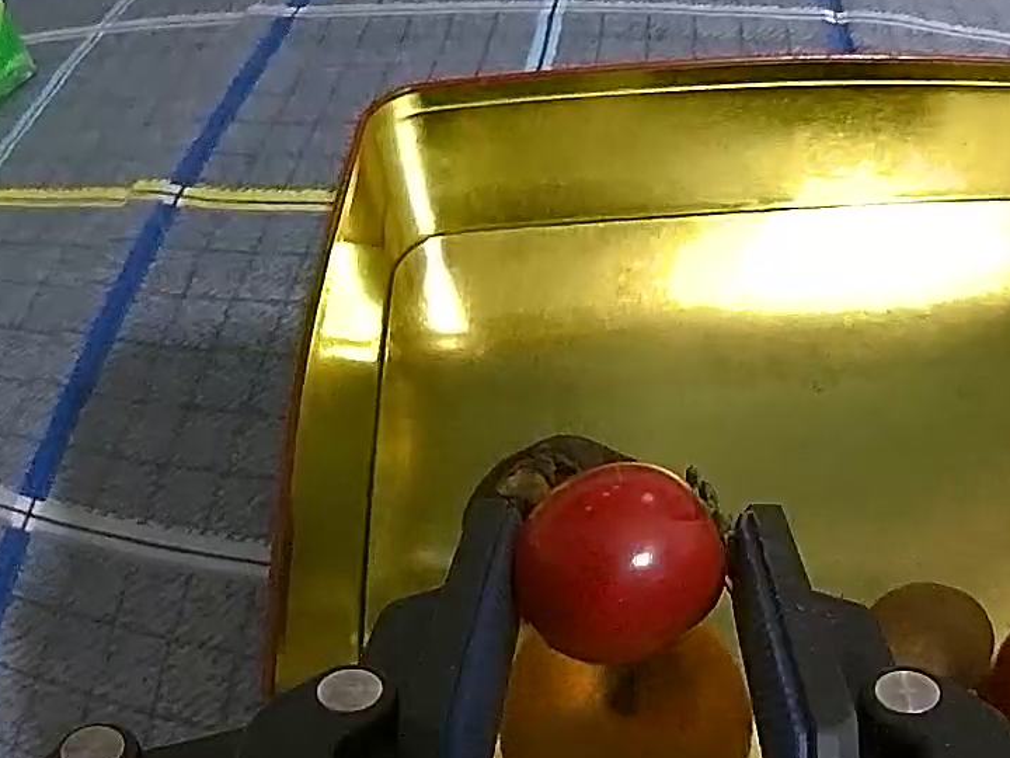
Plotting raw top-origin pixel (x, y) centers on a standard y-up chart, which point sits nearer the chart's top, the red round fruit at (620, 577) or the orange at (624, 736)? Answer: The orange
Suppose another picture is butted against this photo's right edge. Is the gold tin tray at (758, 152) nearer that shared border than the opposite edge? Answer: Yes
